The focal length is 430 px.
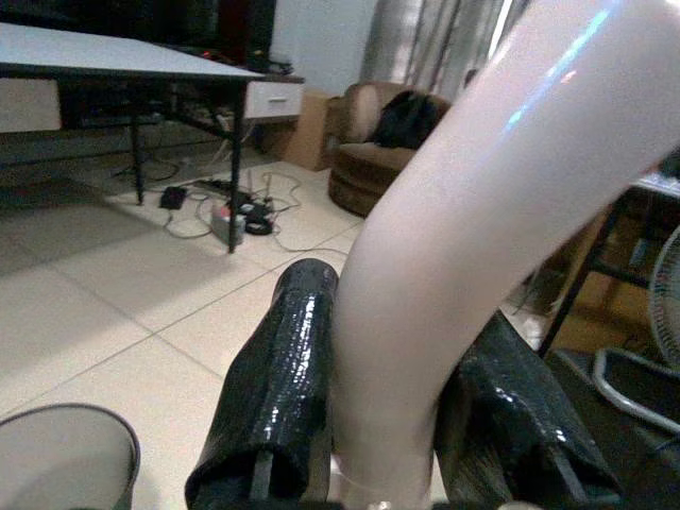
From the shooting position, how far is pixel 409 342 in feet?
0.198

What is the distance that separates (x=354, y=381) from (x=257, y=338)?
0.017m

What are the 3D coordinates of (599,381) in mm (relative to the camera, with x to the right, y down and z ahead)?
(519, 265, 852)

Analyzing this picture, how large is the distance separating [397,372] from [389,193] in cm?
2.7

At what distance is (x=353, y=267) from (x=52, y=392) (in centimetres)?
105.9

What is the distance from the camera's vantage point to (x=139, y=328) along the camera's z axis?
1.097m

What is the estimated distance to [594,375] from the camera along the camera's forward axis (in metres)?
0.874

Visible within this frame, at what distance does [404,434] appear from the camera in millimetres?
69

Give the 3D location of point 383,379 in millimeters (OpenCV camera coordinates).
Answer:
(6, 19, 64)

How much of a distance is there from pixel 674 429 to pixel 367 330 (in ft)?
3.212

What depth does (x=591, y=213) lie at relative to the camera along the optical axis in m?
0.068

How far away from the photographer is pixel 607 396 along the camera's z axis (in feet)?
2.728

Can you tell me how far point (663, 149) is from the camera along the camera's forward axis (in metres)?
0.069

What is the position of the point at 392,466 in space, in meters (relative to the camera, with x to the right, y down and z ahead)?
(0.009, 0.037, 0.073)

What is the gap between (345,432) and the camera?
71mm

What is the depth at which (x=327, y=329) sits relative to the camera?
0.069 metres

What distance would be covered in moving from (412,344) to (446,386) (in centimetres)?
1.2

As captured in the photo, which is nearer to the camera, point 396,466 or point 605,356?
point 396,466

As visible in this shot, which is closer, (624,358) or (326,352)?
(326,352)

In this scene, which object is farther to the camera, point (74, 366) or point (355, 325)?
point (74, 366)
